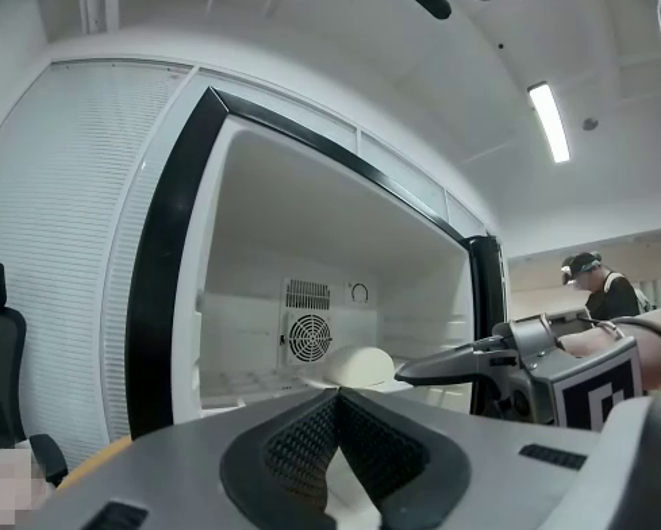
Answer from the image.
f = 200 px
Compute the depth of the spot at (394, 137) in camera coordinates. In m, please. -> The spot at (394, 137) lies at roughly 1.537 m from the camera.
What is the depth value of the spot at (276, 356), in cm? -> The spot at (276, 356) sits 28.9 cm from the camera.
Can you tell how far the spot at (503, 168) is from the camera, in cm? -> From the viewpoint of this photo, the spot at (503, 168) is 244.3 cm away.
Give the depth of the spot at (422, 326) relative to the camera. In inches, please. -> Relative to the camera, the spot at (422, 326) sits at a depth of 13.4 in.
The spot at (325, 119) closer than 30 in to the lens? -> no
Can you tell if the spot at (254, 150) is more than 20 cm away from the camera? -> no
